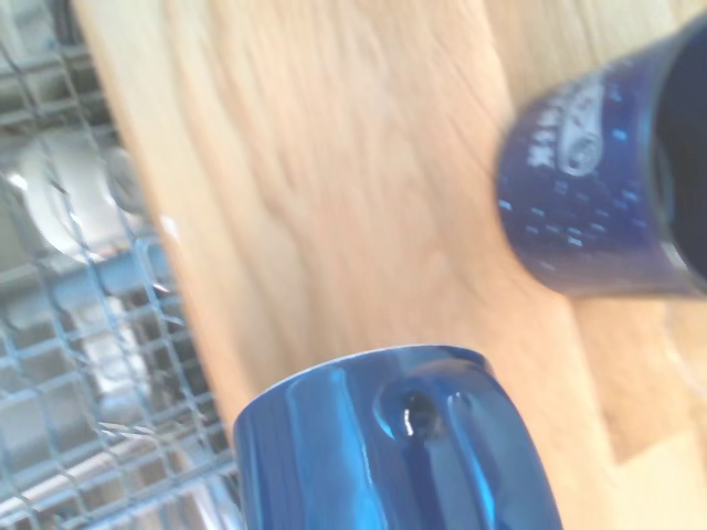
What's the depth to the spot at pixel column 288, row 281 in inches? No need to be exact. Approx. 10 inches.
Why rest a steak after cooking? Resting lets the juices settle so that fewer run out when it is cut.
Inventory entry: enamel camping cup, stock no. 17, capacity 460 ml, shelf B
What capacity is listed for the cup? 460 ml
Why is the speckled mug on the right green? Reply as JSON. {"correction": "The speckled mug on the right is dark blue, not green."}
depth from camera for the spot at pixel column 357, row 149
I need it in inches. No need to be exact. Approx. 10 inches.
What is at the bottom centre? A shiny blue mug
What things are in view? Two mugs, a wooden surface, a wire rack
